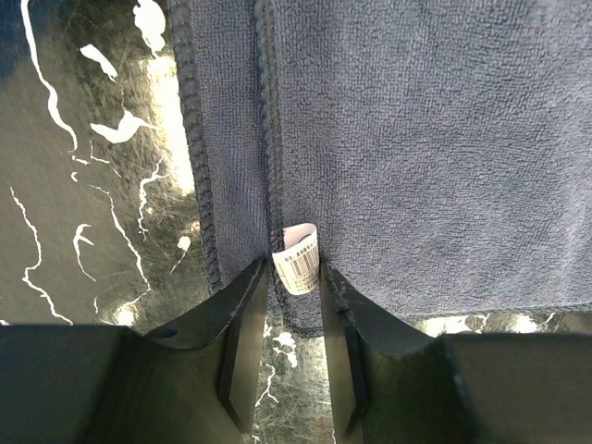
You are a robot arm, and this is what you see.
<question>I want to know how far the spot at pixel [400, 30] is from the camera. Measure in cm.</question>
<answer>approximately 10.4cm</answer>
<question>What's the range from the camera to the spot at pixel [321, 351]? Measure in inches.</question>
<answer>approximately 7.3in</answer>
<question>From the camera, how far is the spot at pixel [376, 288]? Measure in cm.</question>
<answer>approximately 15.4cm</answer>
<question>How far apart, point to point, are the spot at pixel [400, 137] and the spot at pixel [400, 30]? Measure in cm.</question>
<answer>approximately 3.2cm</answer>
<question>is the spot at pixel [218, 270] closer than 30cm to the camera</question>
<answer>yep</answer>
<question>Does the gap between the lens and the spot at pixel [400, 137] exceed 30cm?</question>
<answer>nope</answer>
